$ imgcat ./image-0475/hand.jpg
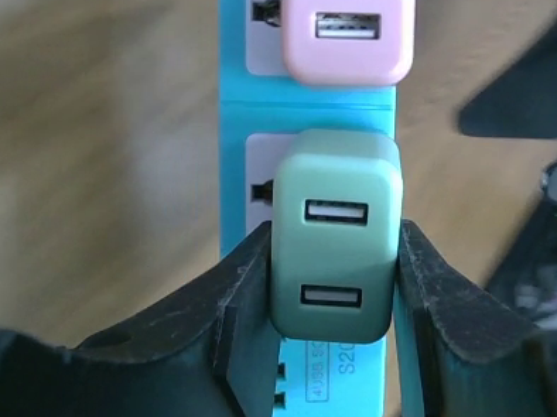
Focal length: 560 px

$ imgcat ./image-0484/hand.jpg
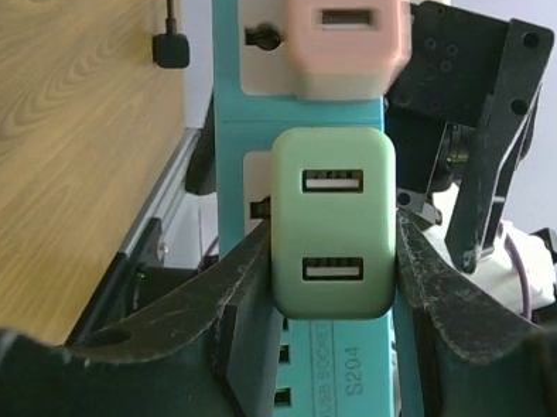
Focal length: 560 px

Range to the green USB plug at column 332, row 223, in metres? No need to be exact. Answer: 0.11 metres
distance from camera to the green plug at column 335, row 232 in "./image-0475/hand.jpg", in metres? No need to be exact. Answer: 0.11 metres
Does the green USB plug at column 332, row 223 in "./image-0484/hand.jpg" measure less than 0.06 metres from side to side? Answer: yes
